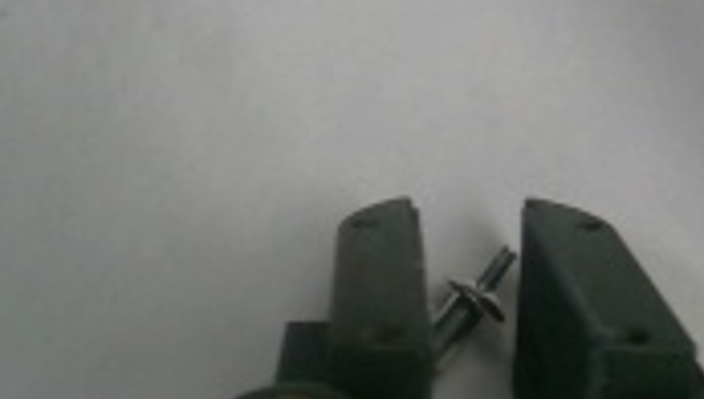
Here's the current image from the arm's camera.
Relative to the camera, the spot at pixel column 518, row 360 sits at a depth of 0.105 metres.
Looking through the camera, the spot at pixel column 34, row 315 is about 0.115 metres away.
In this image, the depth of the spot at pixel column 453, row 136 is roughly 0.120 metres.
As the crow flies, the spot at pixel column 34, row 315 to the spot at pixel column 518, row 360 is 0.062 metres.
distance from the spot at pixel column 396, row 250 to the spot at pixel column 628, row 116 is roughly 0.049 metres
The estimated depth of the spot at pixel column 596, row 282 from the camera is 0.078 metres.
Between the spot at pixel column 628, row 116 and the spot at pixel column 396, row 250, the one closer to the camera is the spot at pixel column 396, row 250.
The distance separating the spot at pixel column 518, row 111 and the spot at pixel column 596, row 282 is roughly 0.046 metres.
